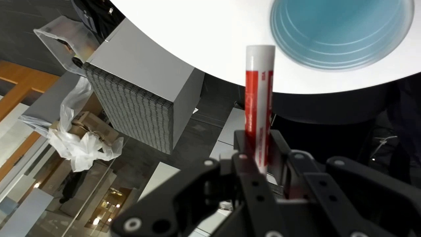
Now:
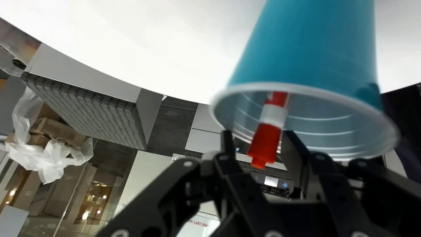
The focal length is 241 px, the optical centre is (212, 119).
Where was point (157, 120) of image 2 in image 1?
[184, 133]
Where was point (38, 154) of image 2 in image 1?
[75, 143]
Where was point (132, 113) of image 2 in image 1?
[168, 111]
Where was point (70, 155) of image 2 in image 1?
[101, 150]
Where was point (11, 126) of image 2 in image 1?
[57, 115]
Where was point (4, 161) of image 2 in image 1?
[42, 148]
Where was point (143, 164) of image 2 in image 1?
[162, 175]
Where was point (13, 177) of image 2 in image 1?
[42, 169]
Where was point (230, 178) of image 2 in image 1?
on the gripper
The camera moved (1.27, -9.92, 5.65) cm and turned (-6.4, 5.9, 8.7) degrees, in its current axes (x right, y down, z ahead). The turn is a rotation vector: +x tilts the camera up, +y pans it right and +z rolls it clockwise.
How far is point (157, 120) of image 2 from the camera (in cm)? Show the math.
Match in image 1: (184, 133)
Lens distortion: small
Without the rotation = (184, 133) rotated by (6.4, -5.9, -8.7) degrees = (159, 112)
Shift in y = 112 - 120 = -8 px, too small to triangulate
Estimated depth ~ 287.4 cm
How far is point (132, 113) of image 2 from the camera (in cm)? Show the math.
Match in image 1: (168, 111)
Lens distortion: small
Without the rotation = (168, 111) rotated by (6.4, -5.9, -8.7) degrees = (139, 92)
Shift in y = 92 - 113 = -21 px
Pixels from centre = 92 - 119 = -27 px
Depth = (focal length * move down - pixels from centre * move ahead) / shift = (241 * (-9.92) - (-27) * 5.65) / (-21) = (-2390.72 - (-152.55)) / (-21) = -2238.17 / (-21) = 106.6 cm
